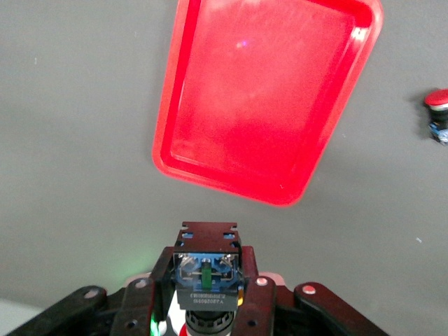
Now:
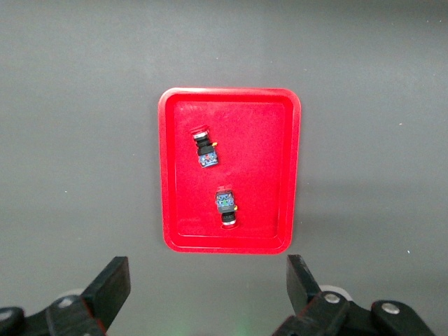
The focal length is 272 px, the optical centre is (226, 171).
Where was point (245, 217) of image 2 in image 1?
[256, 156]
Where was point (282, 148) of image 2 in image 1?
[330, 81]
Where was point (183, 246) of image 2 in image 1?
[173, 170]
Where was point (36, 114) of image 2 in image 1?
out of view
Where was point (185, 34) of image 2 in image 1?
out of view
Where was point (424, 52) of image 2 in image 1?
out of view
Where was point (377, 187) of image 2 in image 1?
[422, 163]
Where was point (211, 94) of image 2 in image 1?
out of view
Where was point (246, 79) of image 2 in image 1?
out of view
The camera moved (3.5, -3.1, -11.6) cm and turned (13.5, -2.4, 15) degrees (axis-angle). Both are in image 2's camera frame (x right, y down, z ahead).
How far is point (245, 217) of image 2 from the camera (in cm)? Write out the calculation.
Match in image 1: (256, 156)
Lens distortion: small
Without the rotation = (256, 156) rotated by (-13.5, 2.4, -15) degrees = (271, 211)
Shift in x = 271 - 245 = 26 px
Pixels from centre = 271 - 226 = 45 px
Depth = (focal length · move right - pixels from centre · move ahead) / shift = (272 · 3.5 - 45 · (-11.6)) / 26 = (952 - (-522)) / 26 = 1474 / 26 = 56.7 cm
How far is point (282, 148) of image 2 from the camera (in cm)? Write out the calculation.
Match in image 1: (330, 81)
Lens distortion: small
Without the rotation = (330, 81) rotated by (-13.5, 2.4, -15) degrees = (319, 123)
Shift in x = 319 - 282 = 37 px
Pixels from centre = 319 - 226 = 93 px
Depth = (focal length · move right - pixels from centre · move ahead) / shift = (272 · 3.5 - 93 · (-11.6)) / 37 = (952 - (-1078.8)) / 37 = 2030.8 / 37 = 54.9 cm
